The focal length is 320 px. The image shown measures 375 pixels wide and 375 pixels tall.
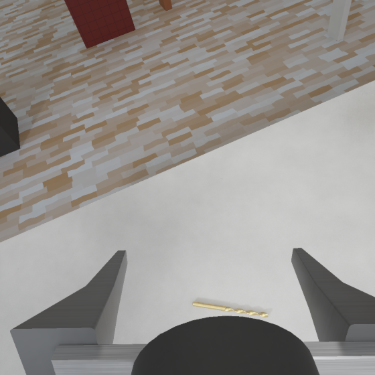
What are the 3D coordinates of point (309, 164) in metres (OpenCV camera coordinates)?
(0.132, -0.025, 0.348)

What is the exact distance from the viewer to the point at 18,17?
7.844ft

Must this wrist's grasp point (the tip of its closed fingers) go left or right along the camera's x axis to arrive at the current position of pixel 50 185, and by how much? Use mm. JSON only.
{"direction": "left", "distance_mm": 580}

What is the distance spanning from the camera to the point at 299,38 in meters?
1.611

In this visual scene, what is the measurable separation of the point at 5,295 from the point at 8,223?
105.9cm

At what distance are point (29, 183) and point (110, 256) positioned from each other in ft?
3.905

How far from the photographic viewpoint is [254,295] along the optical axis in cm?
27.8

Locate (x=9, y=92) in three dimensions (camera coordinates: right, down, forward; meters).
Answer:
(-1.000, -0.537, 1.804)

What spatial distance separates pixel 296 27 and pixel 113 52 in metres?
1.015

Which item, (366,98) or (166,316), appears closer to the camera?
(166,316)

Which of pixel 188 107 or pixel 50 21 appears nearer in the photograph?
pixel 188 107

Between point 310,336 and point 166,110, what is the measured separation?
52.10 inches

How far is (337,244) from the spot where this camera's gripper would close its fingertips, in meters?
0.189

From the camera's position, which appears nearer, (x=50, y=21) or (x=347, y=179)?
(x=347, y=179)

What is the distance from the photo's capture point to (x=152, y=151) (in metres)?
1.338

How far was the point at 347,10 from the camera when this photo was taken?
4.694ft

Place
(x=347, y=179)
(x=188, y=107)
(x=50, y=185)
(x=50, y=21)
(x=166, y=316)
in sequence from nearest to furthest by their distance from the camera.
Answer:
(x=166, y=316) → (x=347, y=179) → (x=50, y=185) → (x=188, y=107) → (x=50, y=21)

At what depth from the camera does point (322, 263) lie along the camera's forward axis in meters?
0.283

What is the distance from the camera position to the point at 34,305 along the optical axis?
1.015 ft

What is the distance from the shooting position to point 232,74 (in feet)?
5.046

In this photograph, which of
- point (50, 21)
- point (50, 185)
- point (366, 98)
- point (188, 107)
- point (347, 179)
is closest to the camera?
point (347, 179)

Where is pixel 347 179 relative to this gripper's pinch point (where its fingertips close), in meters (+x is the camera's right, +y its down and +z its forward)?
(0.153, -0.040, 0.178)

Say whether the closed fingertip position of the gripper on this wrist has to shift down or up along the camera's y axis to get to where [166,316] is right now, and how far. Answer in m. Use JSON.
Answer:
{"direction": "down", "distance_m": 0.081}

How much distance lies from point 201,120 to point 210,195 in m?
1.085

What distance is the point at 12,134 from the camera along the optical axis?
4.862 ft

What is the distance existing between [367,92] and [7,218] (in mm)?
1296

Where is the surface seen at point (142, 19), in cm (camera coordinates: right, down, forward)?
(-28.5, -105.8, 202.1)
